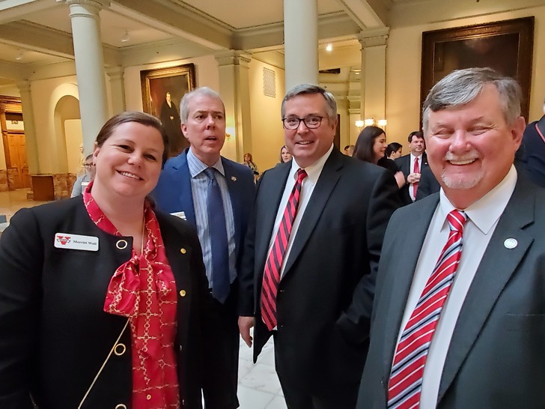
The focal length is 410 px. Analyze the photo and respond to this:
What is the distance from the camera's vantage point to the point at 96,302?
3.87 feet

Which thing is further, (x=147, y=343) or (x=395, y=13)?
(x=395, y=13)

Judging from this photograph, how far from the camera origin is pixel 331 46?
1169 centimetres

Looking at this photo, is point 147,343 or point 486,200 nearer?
point 486,200

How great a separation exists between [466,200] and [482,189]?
0.16 feet

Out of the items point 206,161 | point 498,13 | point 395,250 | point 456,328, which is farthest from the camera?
point 498,13

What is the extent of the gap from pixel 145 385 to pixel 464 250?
999 mm

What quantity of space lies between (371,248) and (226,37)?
1102cm

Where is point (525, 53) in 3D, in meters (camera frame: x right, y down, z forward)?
(5.29, -3.15, 8.40)

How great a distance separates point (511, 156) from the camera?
38.3 inches

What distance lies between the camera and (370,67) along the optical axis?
9.89 metres

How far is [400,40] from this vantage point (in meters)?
9.60

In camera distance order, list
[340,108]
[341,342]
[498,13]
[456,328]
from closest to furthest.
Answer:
[456,328] → [341,342] → [498,13] → [340,108]

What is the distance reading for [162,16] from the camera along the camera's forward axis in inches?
365

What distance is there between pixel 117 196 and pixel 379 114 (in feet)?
31.0

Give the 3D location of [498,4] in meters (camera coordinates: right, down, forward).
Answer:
(4.76, -4.22, 8.48)

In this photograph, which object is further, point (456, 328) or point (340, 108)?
point (340, 108)

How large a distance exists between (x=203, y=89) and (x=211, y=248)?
791 mm

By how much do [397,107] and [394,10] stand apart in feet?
7.30

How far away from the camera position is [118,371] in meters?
1.21

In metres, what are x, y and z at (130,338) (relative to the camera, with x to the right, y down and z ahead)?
(-0.42, 0.39, 1.23)

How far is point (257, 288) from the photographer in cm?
184

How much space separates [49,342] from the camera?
119 cm
